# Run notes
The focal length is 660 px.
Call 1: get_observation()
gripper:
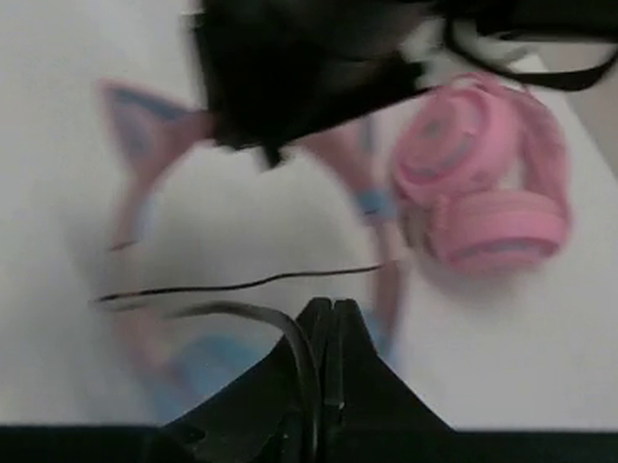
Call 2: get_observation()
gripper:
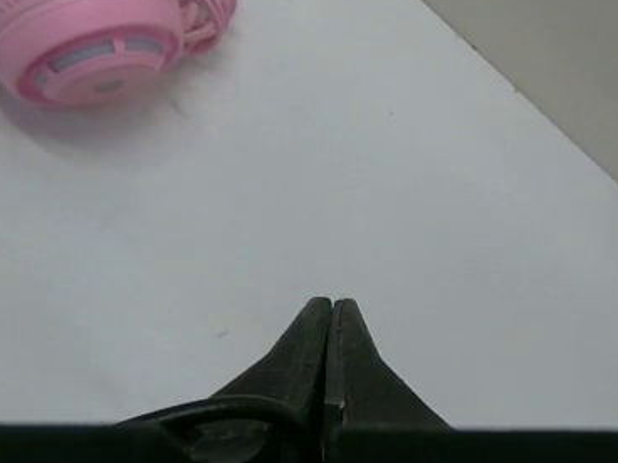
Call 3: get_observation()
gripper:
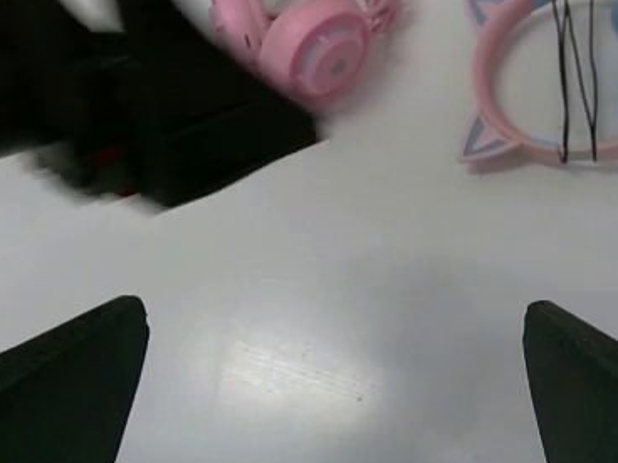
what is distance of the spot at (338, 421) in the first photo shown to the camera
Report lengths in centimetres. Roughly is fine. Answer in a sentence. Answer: Relative to the camera, the spot at (338, 421) in the first photo shown sits at a depth of 8 cm.
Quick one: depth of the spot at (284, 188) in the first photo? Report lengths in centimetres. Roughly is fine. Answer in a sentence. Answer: The depth of the spot at (284, 188) in the first photo is 50 cm.
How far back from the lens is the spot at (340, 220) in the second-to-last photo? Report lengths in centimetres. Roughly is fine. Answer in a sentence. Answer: From the lens, the spot at (340, 220) in the second-to-last photo is about 47 cm away.
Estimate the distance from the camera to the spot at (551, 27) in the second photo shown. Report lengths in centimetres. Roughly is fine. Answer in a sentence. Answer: The estimated depth of the spot at (551, 27) in the second photo shown from the camera is 54 cm.
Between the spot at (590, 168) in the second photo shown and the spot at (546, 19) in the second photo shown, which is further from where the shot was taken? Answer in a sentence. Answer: Given the spot at (546, 19) in the second photo shown and the spot at (590, 168) in the second photo shown, the farther one from the lens is the spot at (590, 168) in the second photo shown.
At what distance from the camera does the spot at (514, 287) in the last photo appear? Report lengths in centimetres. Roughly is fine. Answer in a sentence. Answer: The scene depth at the spot at (514, 287) in the last photo is 50 cm.
